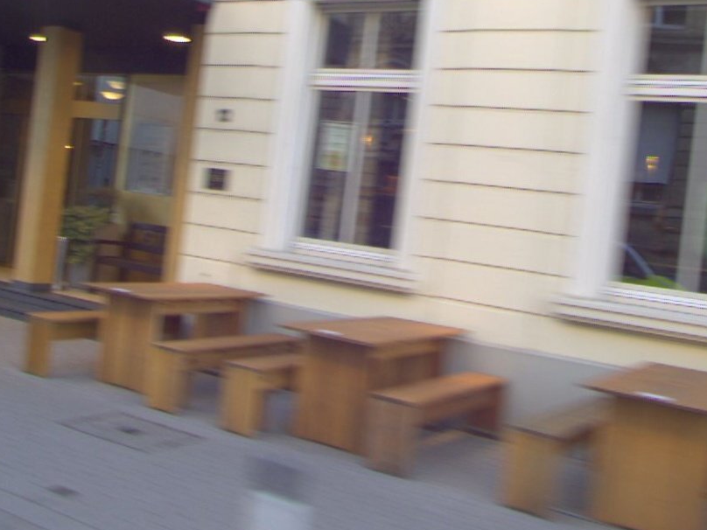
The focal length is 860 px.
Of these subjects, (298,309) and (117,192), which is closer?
(298,309)

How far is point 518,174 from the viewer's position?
6620 mm

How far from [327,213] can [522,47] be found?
2414mm

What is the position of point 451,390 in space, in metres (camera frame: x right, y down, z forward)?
(0.68, 0.84, 6.01)

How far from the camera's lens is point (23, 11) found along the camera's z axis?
976 cm

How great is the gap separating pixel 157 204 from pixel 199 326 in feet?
11.5

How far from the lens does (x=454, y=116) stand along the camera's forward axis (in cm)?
695

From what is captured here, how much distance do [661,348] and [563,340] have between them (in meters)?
0.70

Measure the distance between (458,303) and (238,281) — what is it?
2.27 metres

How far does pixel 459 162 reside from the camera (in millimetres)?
6907

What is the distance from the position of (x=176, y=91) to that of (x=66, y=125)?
1454 mm

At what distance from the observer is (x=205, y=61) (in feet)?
27.6

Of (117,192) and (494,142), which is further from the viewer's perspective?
(117,192)

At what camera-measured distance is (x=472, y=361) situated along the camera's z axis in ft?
22.1

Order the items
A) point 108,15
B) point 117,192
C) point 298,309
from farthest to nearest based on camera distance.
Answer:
1. point 117,192
2. point 108,15
3. point 298,309

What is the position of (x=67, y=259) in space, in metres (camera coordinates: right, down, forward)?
(-3.43, -0.07, 10.46)

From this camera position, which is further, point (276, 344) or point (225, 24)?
point (225, 24)

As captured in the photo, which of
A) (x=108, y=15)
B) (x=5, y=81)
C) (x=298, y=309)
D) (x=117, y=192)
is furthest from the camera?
(x=5, y=81)

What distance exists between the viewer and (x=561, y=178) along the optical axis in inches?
254

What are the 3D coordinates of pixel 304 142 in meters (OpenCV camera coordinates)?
(-0.46, -1.08, 7.94)

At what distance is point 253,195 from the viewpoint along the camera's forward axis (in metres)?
8.01

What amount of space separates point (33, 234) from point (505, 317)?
5.91 metres

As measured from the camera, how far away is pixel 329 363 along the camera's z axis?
19.3 ft
